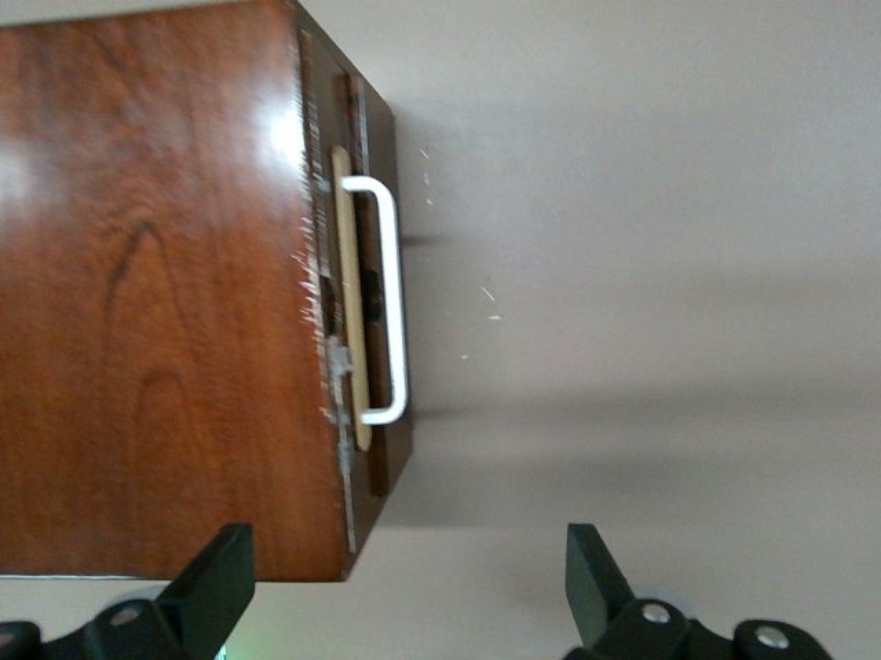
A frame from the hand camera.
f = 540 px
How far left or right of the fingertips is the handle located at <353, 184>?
Should be 4.9 cm to the left.
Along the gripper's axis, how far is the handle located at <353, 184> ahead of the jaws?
Estimated 19.3 cm.
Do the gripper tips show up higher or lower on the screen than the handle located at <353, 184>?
In the image, the gripper tips appear lower than the handle located at <353, 184>.
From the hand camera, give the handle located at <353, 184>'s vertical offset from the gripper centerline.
Go 14.4 cm up.
